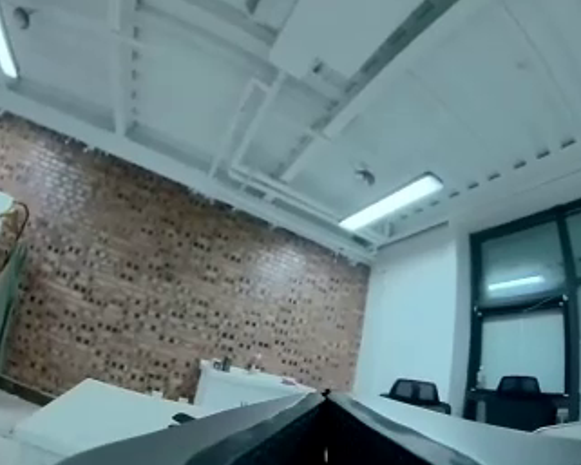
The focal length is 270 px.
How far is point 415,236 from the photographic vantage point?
9.737 ft

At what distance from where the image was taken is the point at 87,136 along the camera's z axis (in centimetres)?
247.5

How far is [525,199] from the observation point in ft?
6.420

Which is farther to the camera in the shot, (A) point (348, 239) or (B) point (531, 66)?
(A) point (348, 239)

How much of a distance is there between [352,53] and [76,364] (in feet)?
9.932

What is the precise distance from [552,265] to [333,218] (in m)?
2.173

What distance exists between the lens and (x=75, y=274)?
210.8 cm

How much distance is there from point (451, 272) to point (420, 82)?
5.536ft

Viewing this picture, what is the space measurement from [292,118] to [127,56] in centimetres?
145.4

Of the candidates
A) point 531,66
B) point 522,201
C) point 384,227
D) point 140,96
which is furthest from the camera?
point 384,227

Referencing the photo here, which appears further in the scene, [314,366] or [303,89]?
[314,366]

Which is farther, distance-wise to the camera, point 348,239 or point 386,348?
point 348,239

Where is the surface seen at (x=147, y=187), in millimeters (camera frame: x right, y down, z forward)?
(-1432, -466, 2626)

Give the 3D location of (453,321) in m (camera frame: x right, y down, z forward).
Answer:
(1.418, 0.766, 2.070)

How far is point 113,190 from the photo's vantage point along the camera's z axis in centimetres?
246.9

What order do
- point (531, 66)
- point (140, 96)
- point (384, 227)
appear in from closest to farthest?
point (531, 66) < point (140, 96) < point (384, 227)

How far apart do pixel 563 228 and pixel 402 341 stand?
187.0cm

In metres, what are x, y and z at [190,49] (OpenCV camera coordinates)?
(-0.766, -1.383, 1.860)

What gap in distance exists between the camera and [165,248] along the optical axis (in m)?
2.527

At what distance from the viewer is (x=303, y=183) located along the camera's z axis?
3012 millimetres

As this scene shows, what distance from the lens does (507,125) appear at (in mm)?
1652

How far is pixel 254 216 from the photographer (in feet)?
9.970

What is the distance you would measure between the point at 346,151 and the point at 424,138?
27.16 inches
